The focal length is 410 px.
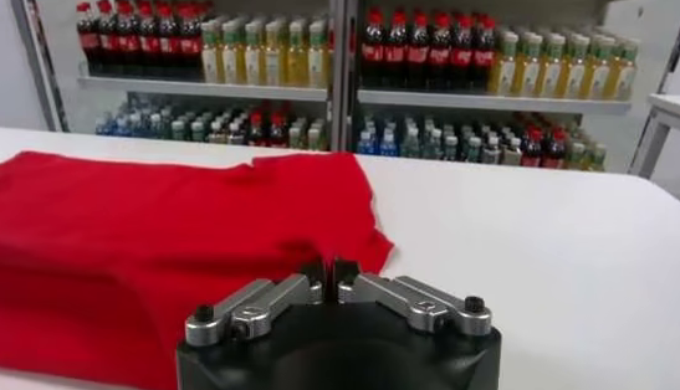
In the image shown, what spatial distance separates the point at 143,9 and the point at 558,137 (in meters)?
1.462

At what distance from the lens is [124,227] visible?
0.402 meters

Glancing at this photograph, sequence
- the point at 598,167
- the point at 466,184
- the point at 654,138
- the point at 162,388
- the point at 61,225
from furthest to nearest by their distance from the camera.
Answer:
the point at 598,167 > the point at 654,138 > the point at 466,184 > the point at 61,225 > the point at 162,388

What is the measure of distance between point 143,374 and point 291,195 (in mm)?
256

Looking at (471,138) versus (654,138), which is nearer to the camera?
(654,138)

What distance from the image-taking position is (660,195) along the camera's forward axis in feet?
1.746

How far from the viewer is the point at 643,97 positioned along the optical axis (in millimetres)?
1277

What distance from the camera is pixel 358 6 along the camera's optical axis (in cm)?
123.1

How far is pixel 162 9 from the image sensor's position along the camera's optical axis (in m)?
1.369

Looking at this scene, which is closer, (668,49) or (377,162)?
(377,162)

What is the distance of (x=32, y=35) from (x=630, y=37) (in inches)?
100.62

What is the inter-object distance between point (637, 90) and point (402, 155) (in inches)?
30.40

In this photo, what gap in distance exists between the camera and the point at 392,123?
157.0cm

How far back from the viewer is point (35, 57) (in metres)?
2.074

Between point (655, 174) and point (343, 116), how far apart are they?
1.761 m

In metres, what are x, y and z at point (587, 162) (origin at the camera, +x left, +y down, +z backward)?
(-0.849, -0.113, -1.408)

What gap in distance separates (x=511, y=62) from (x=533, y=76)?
87mm

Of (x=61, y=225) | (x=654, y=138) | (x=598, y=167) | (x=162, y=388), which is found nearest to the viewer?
(x=162, y=388)

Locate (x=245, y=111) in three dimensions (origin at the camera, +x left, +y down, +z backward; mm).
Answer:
(377, -333, -1649)

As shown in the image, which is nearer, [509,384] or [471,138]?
[509,384]

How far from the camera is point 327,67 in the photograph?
4.573ft

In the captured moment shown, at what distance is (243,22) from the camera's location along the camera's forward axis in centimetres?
144.6

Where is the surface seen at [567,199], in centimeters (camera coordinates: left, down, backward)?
(-28.5, 0.6, -51.4)
